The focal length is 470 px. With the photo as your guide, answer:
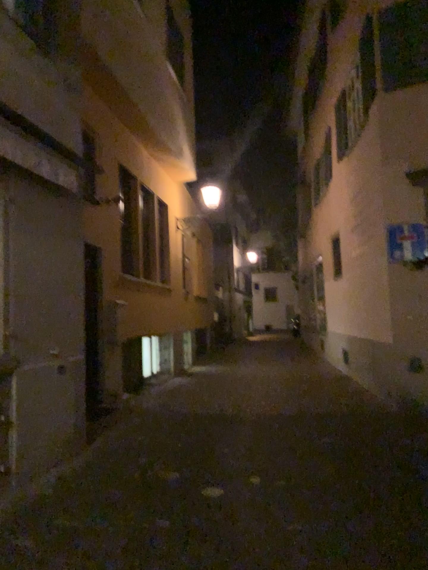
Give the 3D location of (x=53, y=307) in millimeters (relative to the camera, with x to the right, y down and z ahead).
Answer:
(-1596, 285, 4684)

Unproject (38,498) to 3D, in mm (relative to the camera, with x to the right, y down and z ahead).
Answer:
(-1363, 1714, 3645)

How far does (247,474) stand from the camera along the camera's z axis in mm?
4211

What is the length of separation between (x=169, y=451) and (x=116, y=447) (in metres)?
0.58

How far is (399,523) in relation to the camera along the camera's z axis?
3.23m

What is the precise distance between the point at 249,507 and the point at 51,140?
367 centimetres

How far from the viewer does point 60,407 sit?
183 inches

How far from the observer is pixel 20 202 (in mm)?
4195

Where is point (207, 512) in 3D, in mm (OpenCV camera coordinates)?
(-43, 1734, 3477)

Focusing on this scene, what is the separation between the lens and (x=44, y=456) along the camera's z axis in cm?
428

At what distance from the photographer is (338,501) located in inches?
142

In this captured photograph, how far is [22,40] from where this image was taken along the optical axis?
433 cm

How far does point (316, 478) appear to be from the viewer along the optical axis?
406cm

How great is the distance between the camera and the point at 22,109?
429cm
